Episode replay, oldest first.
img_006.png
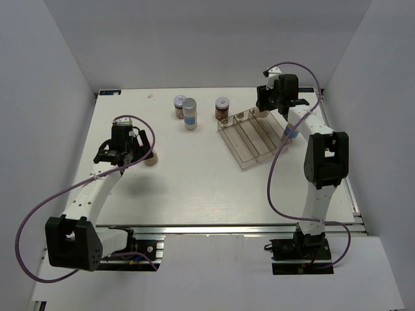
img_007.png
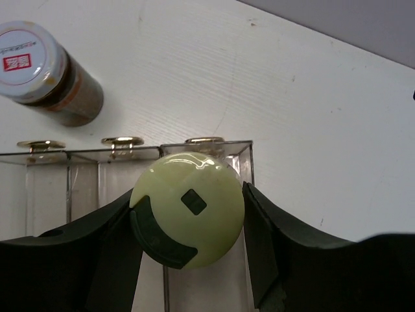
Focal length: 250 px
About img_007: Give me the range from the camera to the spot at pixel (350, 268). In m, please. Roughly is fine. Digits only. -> 0.04
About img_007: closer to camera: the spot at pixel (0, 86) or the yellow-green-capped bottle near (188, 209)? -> yellow-green-capped bottle near (188, 209)
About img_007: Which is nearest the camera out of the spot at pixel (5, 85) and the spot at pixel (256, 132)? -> spot at pixel (5, 85)
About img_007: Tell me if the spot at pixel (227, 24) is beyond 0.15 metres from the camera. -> yes
